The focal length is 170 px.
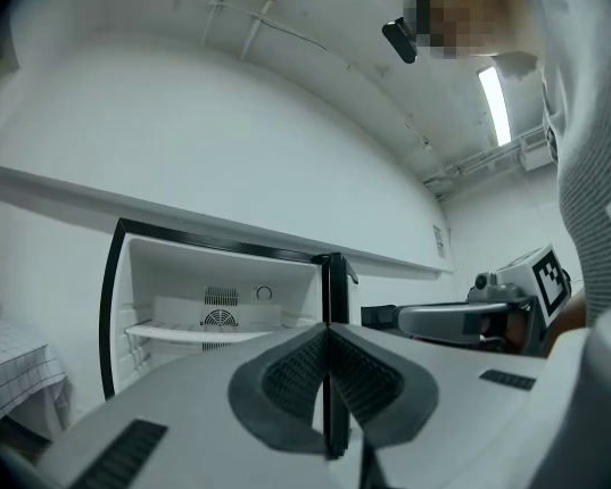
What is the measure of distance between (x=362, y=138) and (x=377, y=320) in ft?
6.336

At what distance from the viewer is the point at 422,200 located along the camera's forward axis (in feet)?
7.515

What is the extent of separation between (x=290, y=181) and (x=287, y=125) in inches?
20.72

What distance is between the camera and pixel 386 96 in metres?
1.443

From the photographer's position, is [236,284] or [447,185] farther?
[447,185]

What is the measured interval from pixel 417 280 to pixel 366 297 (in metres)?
0.974

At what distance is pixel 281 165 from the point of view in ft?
3.506

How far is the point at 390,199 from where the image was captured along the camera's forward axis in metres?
1.712

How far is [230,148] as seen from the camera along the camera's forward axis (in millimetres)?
911

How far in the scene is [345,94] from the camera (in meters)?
1.473

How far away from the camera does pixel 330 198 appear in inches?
48.27

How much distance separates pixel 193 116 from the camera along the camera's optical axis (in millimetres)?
823

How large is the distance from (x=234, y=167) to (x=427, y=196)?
300.8 centimetres

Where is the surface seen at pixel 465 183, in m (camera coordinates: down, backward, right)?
(-1.223, -2.478, 3.181)

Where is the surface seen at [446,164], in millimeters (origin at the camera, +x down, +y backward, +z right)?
(-1386, -2210, 2390)

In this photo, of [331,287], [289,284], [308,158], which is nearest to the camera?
[331,287]

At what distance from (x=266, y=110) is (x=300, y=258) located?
1321 mm

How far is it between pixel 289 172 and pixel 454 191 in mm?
3548

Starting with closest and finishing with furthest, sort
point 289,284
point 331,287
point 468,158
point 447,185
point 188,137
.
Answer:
point 331,287, point 289,284, point 188,137, point 468,158, point 447,185

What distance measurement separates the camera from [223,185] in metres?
0.855

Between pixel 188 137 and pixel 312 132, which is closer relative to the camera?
pixel 188 137

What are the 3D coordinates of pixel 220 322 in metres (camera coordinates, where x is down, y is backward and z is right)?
(0.212, -0.432, -0.236)

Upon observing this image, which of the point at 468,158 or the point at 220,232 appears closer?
the point at 220,232
